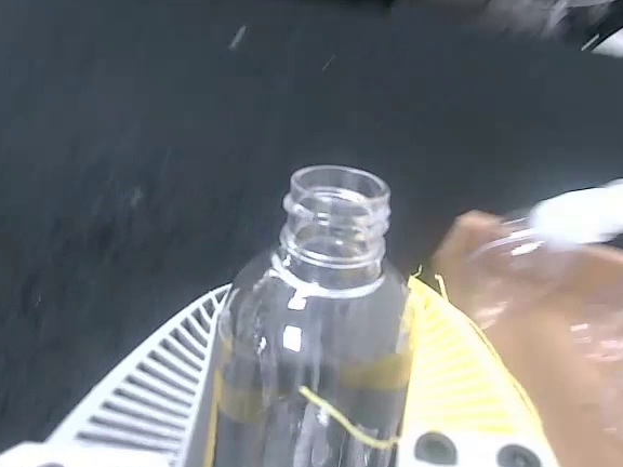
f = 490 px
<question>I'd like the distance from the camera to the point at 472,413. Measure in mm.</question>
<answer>89 millimetres.</answer>
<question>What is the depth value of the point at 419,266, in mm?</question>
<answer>315 millimetres.</answer>
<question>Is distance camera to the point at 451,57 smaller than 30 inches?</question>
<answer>Yes.</answer>
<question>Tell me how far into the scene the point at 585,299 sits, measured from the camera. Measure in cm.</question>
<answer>29.8 centimetres.</answer>
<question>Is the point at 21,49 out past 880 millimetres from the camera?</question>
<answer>No.</answer>
